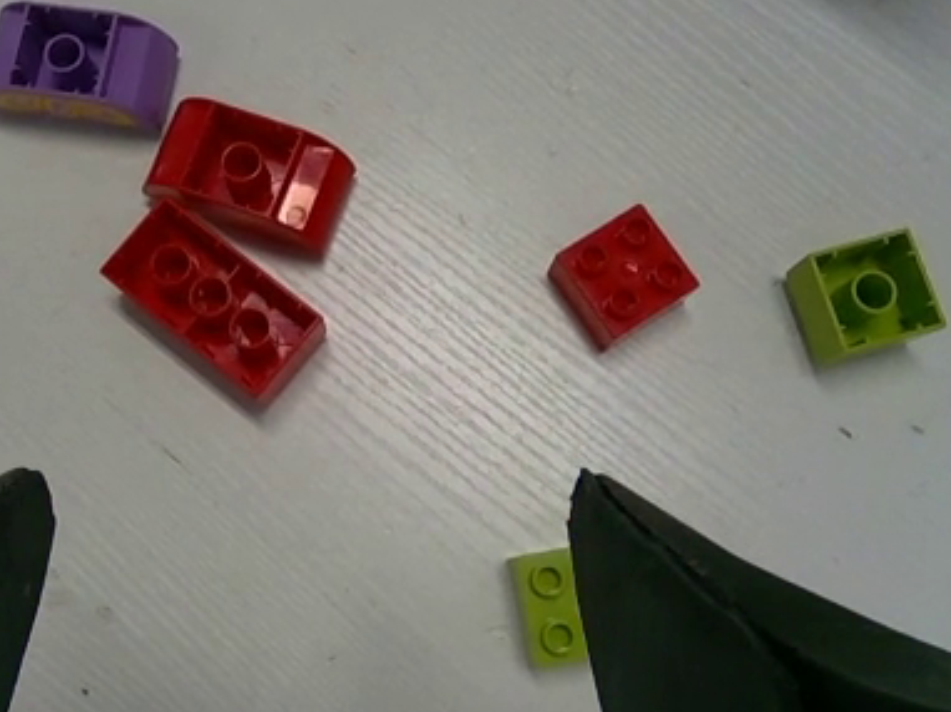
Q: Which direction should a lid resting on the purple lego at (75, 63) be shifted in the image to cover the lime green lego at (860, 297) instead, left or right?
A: right
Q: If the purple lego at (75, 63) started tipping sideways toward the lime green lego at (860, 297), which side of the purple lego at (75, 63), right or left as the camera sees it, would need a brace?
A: right
